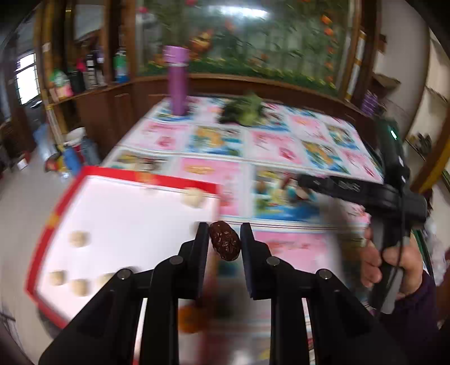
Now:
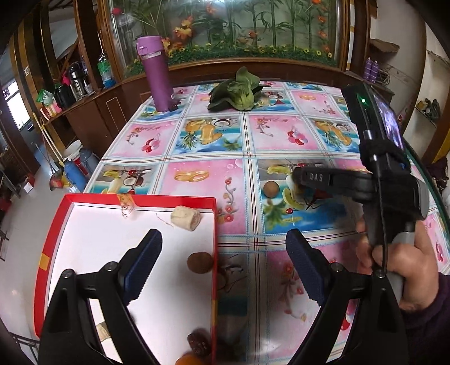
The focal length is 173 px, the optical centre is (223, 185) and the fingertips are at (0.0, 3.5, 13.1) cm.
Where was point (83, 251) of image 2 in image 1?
[96, 216]
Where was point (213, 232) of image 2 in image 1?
[216, 209]
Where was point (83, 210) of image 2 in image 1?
[100, 183]
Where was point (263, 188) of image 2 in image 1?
[255, 186]
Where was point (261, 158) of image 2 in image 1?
[256, 165]
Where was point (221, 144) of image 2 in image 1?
[225, 150]
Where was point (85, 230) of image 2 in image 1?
[99, 199]
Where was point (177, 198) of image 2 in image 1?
[190, 182]
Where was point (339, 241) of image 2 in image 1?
[313, 232]
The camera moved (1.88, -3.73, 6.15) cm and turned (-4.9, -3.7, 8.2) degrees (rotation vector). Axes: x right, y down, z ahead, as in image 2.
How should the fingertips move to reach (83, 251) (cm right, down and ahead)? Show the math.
In image 1: (96, 216)
Lens distortion: too large to triangulate
Depth by eye ≈ 17.2 cm
Right of the camera ≈ -19.7 cm
Down from the camera ≈ 9.4 cm
Offset = (right, down, depth) - fingertips = (-19.7, 9.4, 17.2) - (0.0, 3.5, 13.1) = (-19.7, 5.9, 4.1) cm
Between the fingers? no
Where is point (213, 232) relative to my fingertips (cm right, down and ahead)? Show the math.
In image 1: (216, 209)
Lens distortion: small
With the camera's turn undone = (216, 209) rotated by (4.9, 3.7, -8.2) degrees = (230, 194)
Parallax in y = 194 - 232 = -38 px
Pixels from centre = 194 - 185 = 9 px
Depth = (focal length * move down - pixels from centre * move ahead) / parallax = (173 * (-3.73) - 9 * 6.15) / (-38) = (-645.29 - 55.35) / (-38) = -700.64 / (-38) = 18.4 cm
Right of the camera = (x - centre x) * depth / focal length = (213 - 223) * 18.4 / 173 = -1.1 cm
Down from the camera = (y - centre y) * depth / focal length = (232 - 185) * 18.4 / 173 = 5.0 cm
Offset = (right, down, depth) - fingertips = (-1.1, 5.0, 18.4) - (0.0, 3.5, 13.1) = (-1.1, 1.5, 5.3) cm
Between the fingers? no
